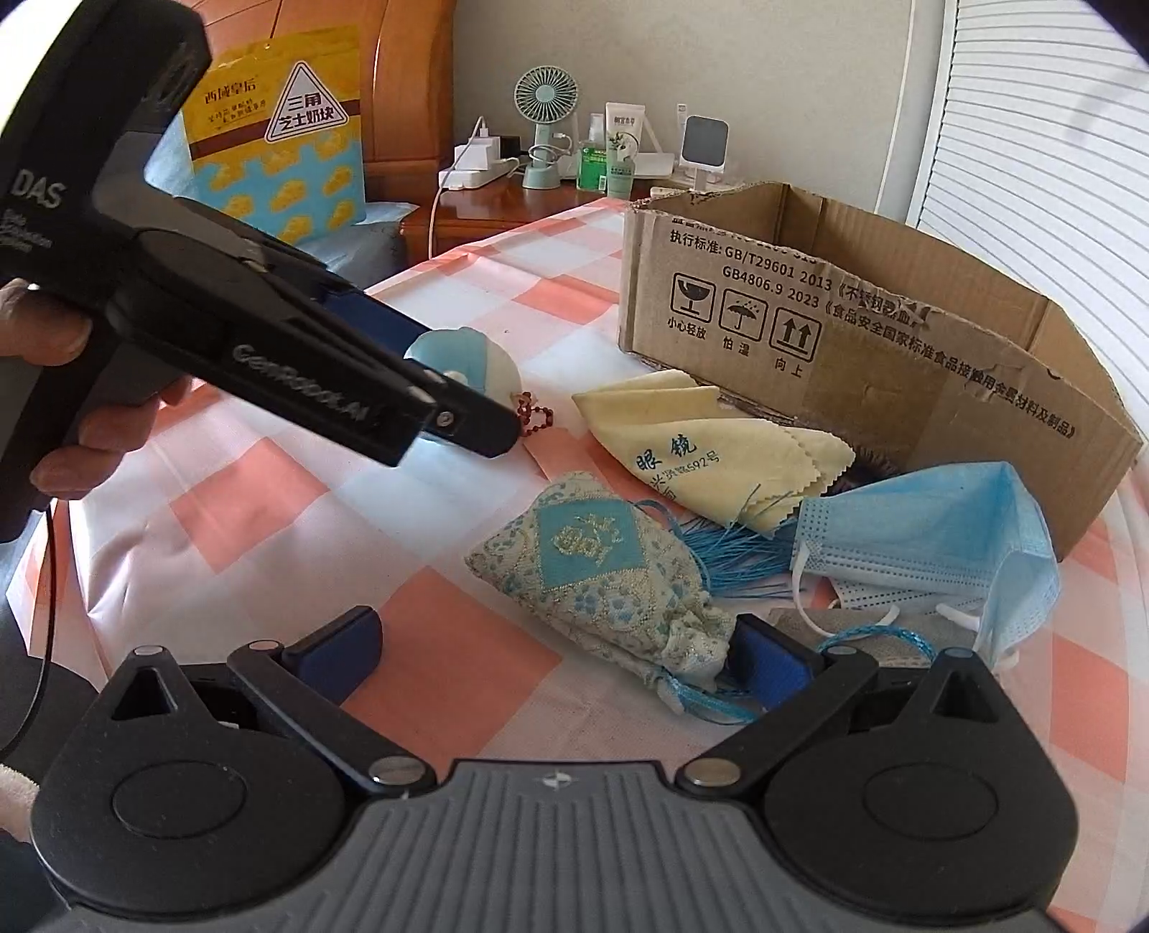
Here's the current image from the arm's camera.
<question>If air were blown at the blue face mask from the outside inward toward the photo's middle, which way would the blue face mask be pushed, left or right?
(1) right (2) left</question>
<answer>2</answer>
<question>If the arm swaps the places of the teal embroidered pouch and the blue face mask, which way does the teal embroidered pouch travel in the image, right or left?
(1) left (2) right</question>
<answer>2</answer>
